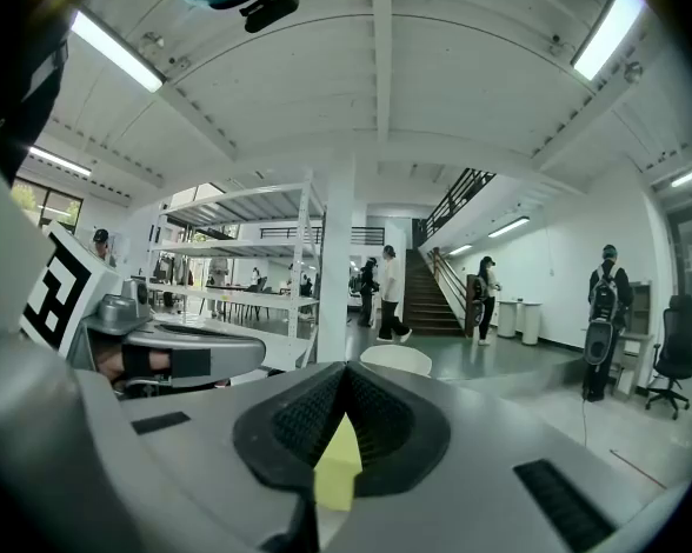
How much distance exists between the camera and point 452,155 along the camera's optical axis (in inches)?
61.74

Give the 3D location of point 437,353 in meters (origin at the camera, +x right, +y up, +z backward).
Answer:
(1.313, -1.112, -2.302)

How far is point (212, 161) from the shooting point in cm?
207.1

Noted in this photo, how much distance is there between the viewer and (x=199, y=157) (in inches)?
77.16

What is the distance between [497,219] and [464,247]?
1.489 meters

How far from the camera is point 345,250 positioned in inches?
66.75

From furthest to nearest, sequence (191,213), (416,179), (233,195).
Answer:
(416,179) → (191,213) → (233,195)

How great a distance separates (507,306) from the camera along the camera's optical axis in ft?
9.193

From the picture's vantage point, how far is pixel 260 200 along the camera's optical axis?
4.748 ft

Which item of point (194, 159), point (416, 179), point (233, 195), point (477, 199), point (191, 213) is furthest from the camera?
point (416, 179)

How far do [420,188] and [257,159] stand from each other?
6662mm

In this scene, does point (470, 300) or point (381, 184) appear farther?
point (381, 184)

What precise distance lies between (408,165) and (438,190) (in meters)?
1.714

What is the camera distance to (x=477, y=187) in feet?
9.933

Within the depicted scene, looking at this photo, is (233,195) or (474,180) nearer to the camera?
(233,195)

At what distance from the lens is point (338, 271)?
5.457 feet

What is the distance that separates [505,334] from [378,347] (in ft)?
12.055

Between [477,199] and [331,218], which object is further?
[477,199]

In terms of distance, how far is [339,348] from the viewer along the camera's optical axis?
1.646 meters

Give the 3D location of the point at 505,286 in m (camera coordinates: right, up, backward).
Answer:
(3.524, -0.221, -3.184)

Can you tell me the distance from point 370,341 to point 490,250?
376.5cm

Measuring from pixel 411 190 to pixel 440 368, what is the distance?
6941mm

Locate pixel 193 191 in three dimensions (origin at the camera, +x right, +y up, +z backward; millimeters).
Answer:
(-4987, 2797, -4479)
